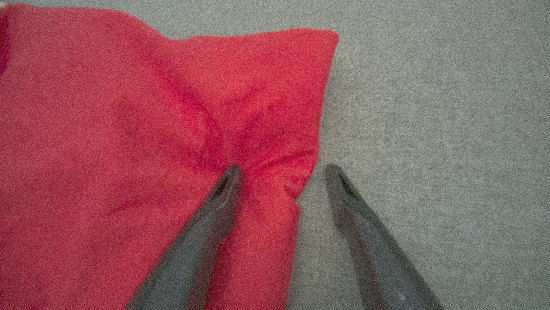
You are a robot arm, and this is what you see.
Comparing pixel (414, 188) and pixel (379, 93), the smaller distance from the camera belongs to pixel (414, 188).
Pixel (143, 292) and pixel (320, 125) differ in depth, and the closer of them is pixel (143, 292).
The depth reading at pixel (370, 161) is 10 centimetres.
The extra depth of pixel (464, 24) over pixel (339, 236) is 5 centimetres.
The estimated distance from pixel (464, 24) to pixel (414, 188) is 13 centimetres.
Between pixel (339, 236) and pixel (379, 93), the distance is 8 centimetres.
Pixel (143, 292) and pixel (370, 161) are 9 centimetres apart.
